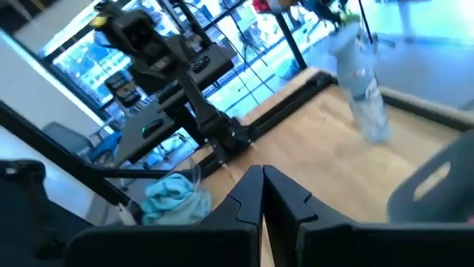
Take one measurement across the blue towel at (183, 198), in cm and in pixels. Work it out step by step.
Physical size ≈ 16.7 cm
Edge pixels: (146, 199), (210, 198)
Size in the image = √((210 - 146)² + (199 - 198)²) = 64 px
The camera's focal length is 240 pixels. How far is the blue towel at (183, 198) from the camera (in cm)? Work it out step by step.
Distance from the camera = focal length · physical size / size in the image = 240 · 16.7 / 64 = 62.6 cm
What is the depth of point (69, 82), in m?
3.192
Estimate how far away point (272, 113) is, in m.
0.795
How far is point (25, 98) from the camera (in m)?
2.882
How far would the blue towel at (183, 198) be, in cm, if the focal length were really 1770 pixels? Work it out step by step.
Distance from the camera = focal length · physical size / size in the image = 1770 · 16.7 / 64 = 461.9 cm
